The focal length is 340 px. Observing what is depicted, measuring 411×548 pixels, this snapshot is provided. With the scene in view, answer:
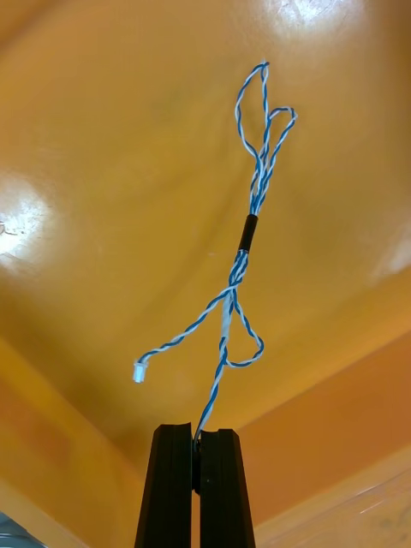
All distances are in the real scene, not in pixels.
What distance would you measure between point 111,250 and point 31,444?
118 millimetres

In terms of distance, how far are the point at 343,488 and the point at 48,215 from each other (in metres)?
0.22

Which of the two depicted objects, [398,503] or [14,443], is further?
[398,503]

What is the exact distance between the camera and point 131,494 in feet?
0.76

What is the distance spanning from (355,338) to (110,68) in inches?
8.49

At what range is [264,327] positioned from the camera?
8.55 inches

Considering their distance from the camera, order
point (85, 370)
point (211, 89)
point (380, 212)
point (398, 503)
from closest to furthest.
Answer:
point (211, 89) < point (380, 212) < point (85, 370) < point (398, 503)

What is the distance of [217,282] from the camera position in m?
0.20

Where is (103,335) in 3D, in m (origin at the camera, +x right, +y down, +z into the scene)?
(-0.059, 0.038, 0.211)

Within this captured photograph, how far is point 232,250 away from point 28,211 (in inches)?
4.53

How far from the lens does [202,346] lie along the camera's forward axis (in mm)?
219

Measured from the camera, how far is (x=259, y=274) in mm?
205

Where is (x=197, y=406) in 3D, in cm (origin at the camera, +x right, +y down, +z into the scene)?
(-0.1, 9.2, 23.5)

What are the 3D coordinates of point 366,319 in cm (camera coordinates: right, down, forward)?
(11.1, 3.0, 22.1)

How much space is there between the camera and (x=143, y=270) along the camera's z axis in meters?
0.20

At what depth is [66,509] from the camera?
183 mm

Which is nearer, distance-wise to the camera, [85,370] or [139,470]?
[85,370]

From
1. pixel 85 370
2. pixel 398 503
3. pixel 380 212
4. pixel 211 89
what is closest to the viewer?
pixel 211 89

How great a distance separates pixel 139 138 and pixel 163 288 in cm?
8.4

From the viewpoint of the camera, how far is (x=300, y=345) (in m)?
0.22

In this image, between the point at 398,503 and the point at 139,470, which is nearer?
the point at 139,470

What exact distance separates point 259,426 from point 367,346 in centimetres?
9.3

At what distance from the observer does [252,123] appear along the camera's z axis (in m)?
0.18
